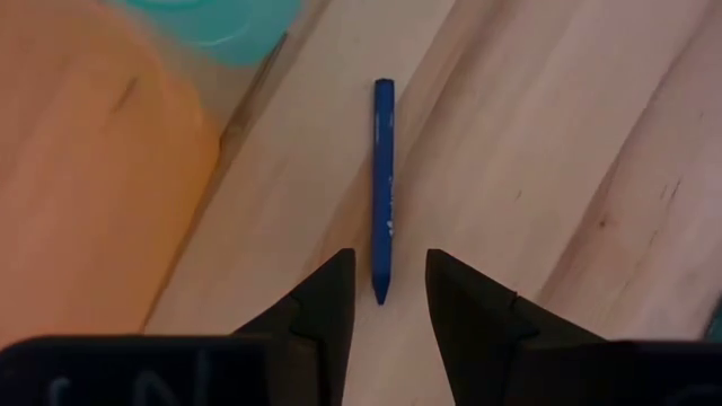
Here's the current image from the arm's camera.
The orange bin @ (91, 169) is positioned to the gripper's left.
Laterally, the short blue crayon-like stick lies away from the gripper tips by 2 mm left.
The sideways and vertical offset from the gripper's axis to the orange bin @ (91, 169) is 111 mm left and 22 mm up.
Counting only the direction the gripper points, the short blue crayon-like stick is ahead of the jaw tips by 40 mm.
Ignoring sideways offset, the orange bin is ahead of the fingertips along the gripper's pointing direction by 34 mm.
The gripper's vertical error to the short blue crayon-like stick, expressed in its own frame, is 21 mm up.
